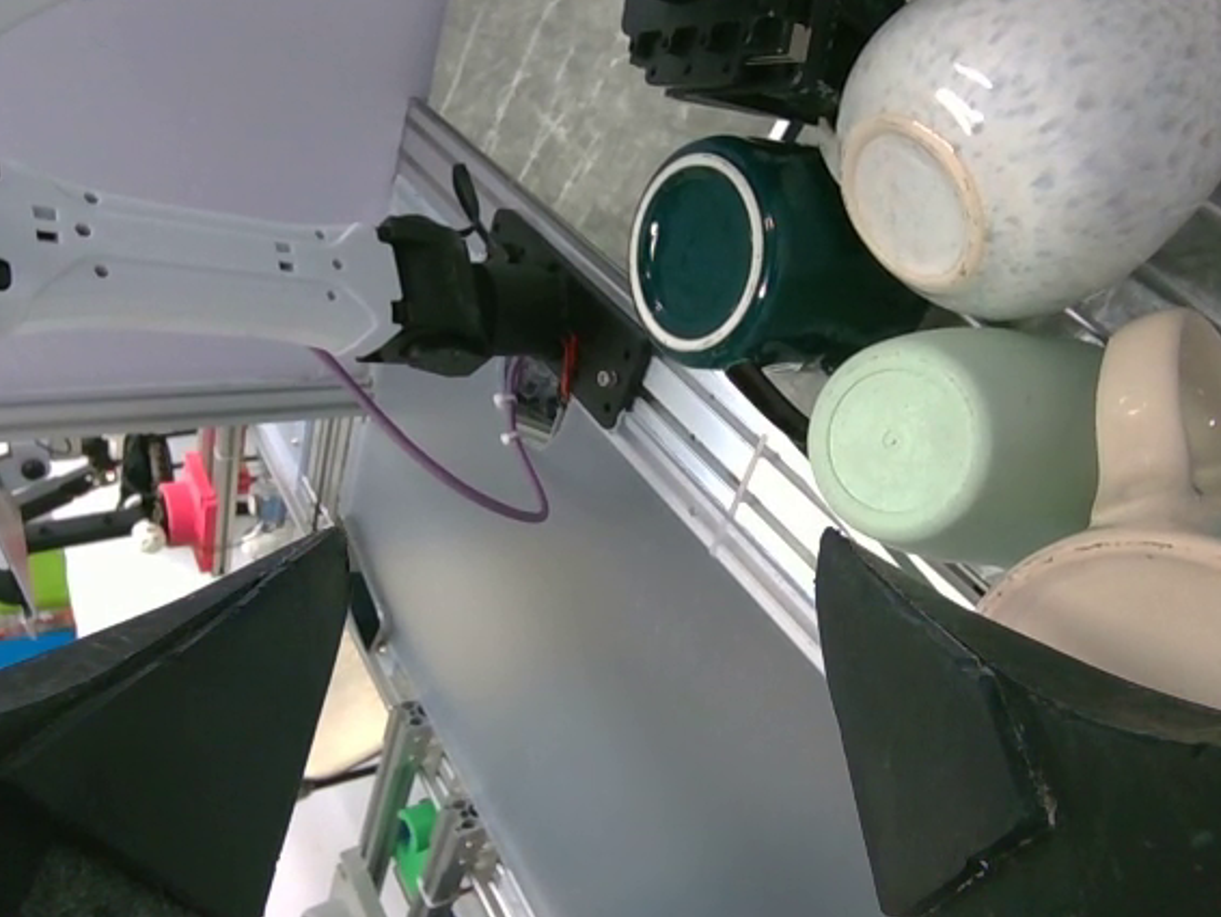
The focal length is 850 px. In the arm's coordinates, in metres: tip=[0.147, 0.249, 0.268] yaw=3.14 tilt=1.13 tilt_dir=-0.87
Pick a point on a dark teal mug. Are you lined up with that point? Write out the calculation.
Dark teal mug: at (751, 268)
Spot straight below the gripper: (933, 492)
Offset right in the image ≈ -0.081 m
Offset up in the image ≈ 0.062 m
Image right, in the arm's axes = (cos(yaw), sin(yaw)) = (cos(3.14), sin(3.14)) = (-1.000, 0.002)
Image up, in the arm's axes = (-sin(yaw), cos(yaw)) = (-0.002, -1.000)
Move = offset right × image right + offset up × image up = -0.081 × (-1.000, 0.002) + 0.062 × (-0.002, -1.000) = (0.081, -0.062) m
Target = tip + move = (0.147, 0.249) + (0.081, -0.062) = (0.228, 0.187) m
Length of the move = √(0.081² + (-0.062)²) = 0.102 m
Lined up (within 0.02 m)? 0.102 ≥ 0.02, so no
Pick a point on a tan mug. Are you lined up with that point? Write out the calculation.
Tan mug: at (1163, 596)
Spot straight below the gripper: (933, 492)
Offset right in the image ≈ 0.064 m
Offset up in the image ≈ -0.006 m
Image right, in the arm's axes = (cos(yaw), sin(yaw)) = (cos(3.14), sin(3.14)) = (-1.000, 0.002)
Image up, in the arm's axes = (-sin(yaw), cos(yaw)) = (-0.002, -1.000)
Move = offset right × image right + offset up × image up = 0.064 × (-1.000, 0.002) + (-0.006) × (-0.002, -1.000) = (-0.064, 0.006) m
Target = tip + move = (0.147, 0.249) + (-0.064, 0.006) = (0.083, 0.255) m
Length of the move = √((-0.064)² + 0.006²) = 0.064 m
Lined up (within 0.02 m)? 0.064 ≥ 0.02, so no
